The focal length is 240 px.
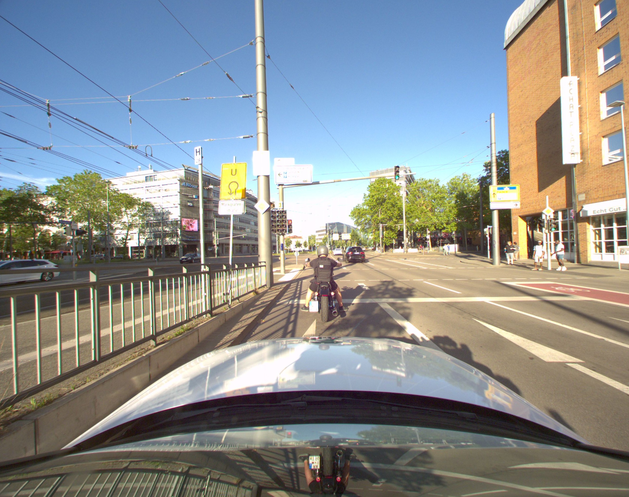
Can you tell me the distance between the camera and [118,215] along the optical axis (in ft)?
165

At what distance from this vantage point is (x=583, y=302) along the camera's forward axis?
6.23 metres

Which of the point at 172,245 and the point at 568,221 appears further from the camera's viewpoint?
the point at 172,245

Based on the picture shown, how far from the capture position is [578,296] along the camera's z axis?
22.8ft

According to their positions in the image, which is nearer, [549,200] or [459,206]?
[549,200]

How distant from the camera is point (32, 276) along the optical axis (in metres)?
14.2

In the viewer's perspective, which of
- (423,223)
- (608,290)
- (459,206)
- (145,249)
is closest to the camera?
(608,290)

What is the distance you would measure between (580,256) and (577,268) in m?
3.62

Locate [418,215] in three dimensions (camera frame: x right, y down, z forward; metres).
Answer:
(25.13, -7.95, 59.39)

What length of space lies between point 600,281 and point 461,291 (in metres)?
6.89

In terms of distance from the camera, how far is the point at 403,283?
10.0 meters

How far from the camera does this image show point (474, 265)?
18.2m

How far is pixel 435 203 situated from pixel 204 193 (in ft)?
210

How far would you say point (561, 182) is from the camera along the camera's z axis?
56.2 feet

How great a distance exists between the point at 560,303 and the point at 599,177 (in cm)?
1517

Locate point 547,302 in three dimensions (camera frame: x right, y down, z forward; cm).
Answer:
(619, 146, 636)

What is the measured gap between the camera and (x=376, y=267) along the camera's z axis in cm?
1829

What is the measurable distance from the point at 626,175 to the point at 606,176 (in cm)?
101

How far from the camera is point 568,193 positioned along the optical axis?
656 inches

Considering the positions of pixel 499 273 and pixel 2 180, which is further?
pixel 2 180

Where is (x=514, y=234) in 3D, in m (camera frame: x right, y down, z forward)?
(17.78, -1.13, 21.40)

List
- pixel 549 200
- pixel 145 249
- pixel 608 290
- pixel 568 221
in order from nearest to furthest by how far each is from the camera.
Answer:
pixel 608 290 < pixel 568 221 < pixel 549 200 < pixel 145 249

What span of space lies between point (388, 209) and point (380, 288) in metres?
54.8
